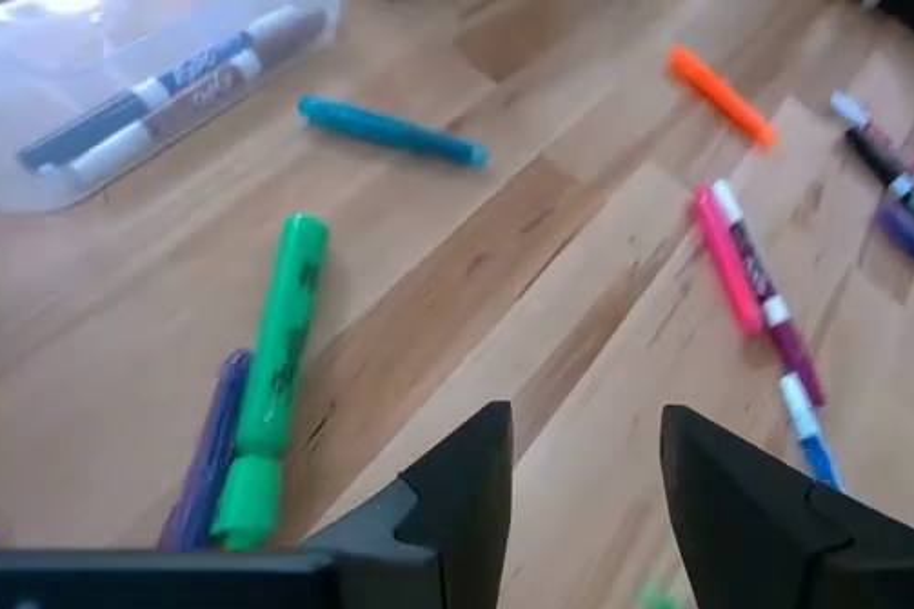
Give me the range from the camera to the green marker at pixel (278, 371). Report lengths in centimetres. 20.8
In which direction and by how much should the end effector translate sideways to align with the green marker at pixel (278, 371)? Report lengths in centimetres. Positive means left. 10.4
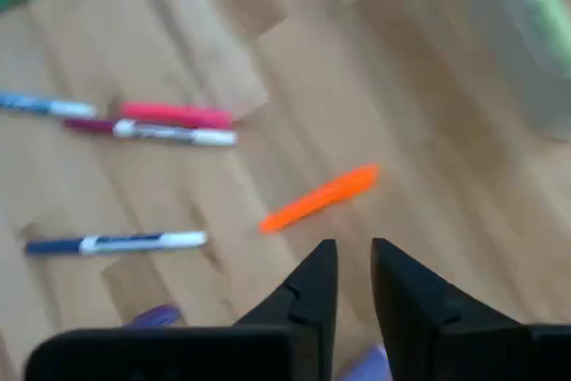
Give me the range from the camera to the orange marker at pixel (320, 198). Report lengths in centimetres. 23.6
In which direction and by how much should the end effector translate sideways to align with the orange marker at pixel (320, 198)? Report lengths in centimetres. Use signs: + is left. 1.3
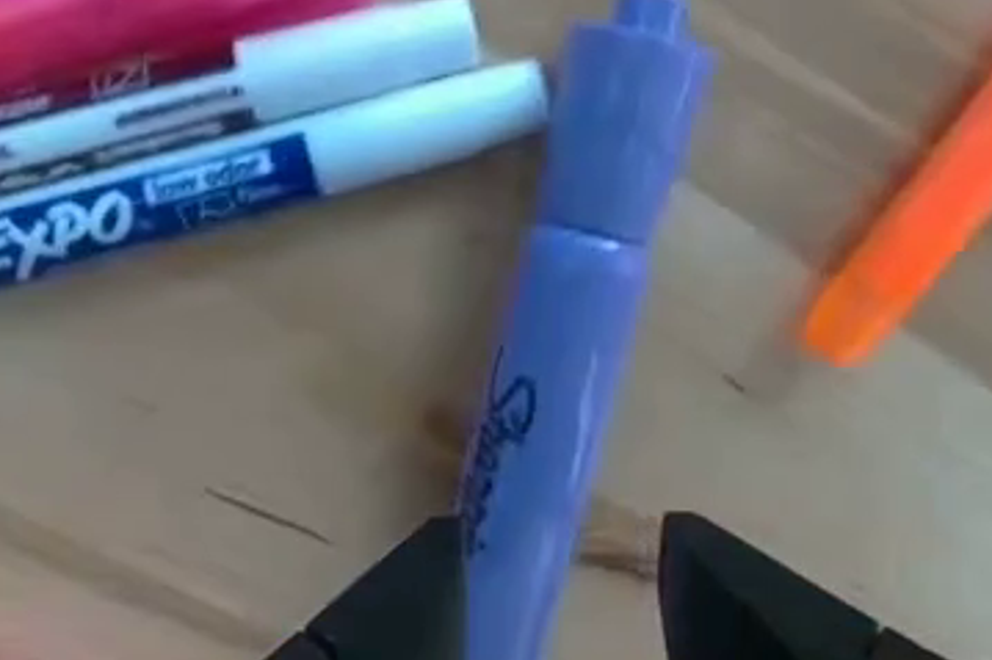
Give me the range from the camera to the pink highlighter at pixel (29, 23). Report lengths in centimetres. 10.2
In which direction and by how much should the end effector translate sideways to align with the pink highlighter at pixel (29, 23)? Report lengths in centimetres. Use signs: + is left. 6.3
